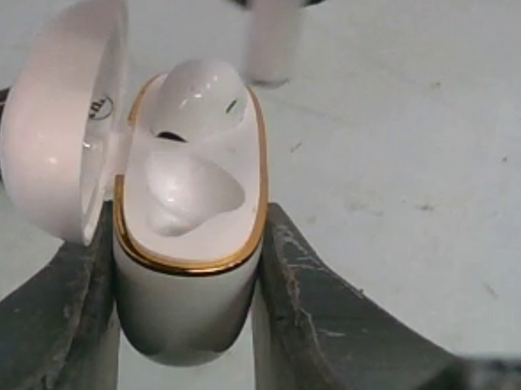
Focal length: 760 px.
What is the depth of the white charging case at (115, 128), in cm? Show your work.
Actual span ≈ 4.7 cm
Edge pixels: (39, 38), (251, 288)
Span in the image = √((251 - 39)² + (288 - 38)²) = 328 px
Distance = focal length · actual span / span in the image = 760 · 4.7 / 328 = 10.9 cm
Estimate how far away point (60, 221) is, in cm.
10.0
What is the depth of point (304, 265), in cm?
10.8
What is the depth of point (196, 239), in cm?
10.4
